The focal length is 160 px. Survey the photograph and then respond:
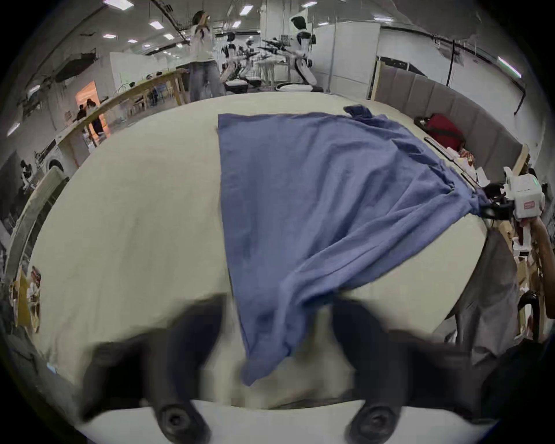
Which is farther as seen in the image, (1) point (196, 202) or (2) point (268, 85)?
(2) point (268, 85)

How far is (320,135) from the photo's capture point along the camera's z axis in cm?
30.8

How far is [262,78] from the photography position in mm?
3267

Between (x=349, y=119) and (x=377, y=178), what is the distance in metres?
0.32

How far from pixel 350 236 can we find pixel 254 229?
0.10 metres

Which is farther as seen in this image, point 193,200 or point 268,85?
point 268,85

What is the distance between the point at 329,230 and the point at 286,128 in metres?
0.27

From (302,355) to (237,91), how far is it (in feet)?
12.77

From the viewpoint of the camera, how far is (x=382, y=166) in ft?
0.74

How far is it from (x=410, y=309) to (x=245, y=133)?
390mm

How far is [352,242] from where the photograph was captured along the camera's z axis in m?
0.17

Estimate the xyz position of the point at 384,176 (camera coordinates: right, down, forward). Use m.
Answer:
(0.165, -0.071, 0.215)

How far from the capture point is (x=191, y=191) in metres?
0.20

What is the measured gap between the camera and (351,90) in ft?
6.87

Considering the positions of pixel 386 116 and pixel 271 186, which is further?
pixel 386 116

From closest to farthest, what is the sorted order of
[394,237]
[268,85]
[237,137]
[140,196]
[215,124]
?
[394,237], [140,196], [237,137], [215,124], [268,85]

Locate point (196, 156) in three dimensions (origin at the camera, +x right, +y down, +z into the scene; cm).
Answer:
(-14.8, -11.9, 25.9)

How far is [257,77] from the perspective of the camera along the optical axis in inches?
129.42

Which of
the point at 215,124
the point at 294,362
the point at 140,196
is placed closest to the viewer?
the point at 294,362

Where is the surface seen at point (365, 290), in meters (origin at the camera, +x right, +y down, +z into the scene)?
(0.088, 0.069, 0.142)

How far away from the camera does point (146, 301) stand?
10.9cm

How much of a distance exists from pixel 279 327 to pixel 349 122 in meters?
0.50

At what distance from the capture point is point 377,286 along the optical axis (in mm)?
144
